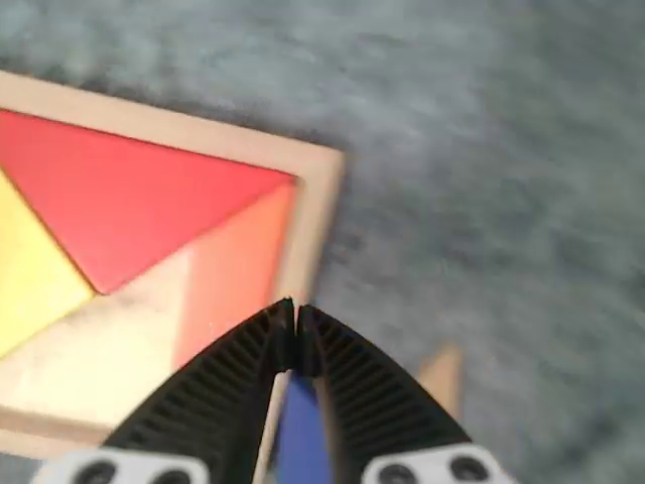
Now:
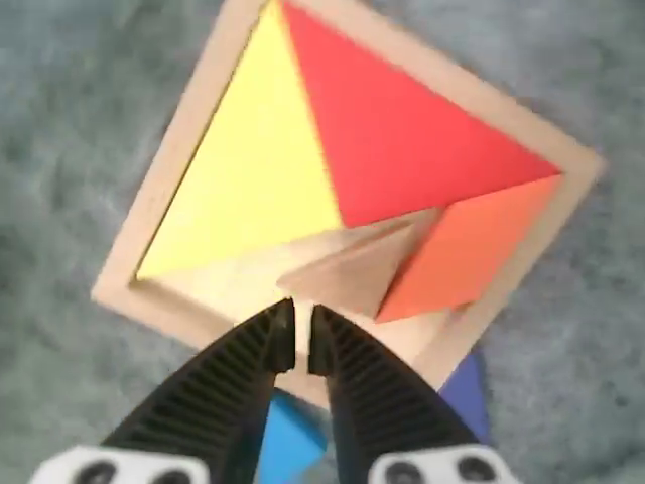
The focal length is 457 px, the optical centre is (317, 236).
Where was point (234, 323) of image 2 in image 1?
hidden
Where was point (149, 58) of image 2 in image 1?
out of view
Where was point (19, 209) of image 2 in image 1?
out of view
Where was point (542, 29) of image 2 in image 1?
[307, 49]
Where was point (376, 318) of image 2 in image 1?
hidden
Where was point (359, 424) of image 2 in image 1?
on the gripper
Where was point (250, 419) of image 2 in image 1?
on the gripper
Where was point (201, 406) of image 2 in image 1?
on the gripper
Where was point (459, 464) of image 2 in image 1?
on the gripper
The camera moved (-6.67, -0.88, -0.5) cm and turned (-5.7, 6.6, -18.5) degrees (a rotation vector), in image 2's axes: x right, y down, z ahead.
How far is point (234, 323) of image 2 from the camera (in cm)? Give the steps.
Same point in image 1: hidden, so can't triangulate
Estimated depth ≈ 16.7 cm
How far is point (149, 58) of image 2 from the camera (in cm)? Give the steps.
Same point in image 1: out of view, so can't triangulate
Estimated depth ≈ 14.2 cm
